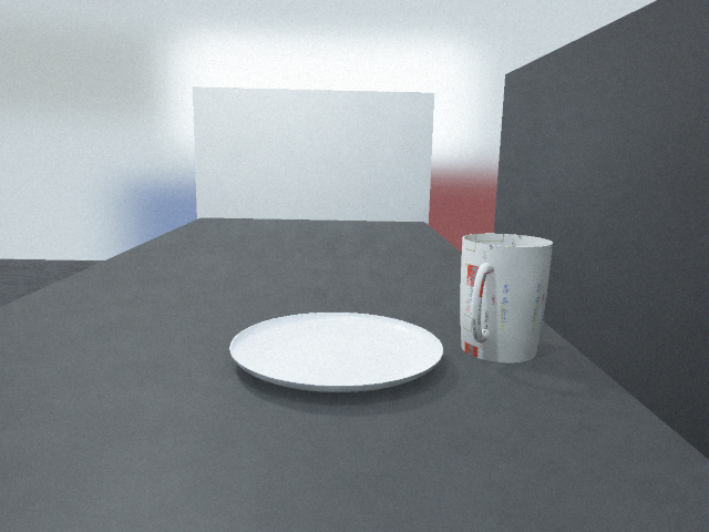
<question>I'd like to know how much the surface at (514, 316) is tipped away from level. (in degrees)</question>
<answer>Approx. 87 deg.</answer>
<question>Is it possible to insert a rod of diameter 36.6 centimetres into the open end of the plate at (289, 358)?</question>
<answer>Nope.</answer>
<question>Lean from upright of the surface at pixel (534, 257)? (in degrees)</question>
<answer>Approx. 0 deg.</answer>
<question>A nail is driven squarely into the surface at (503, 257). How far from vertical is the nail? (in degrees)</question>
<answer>Approx. 90 deg.</answer>
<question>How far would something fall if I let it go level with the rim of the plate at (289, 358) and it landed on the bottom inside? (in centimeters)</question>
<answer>Approx. 1.7 centimetres.</answer>
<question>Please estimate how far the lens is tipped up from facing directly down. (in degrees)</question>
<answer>Approx. 78 deg.</answer>
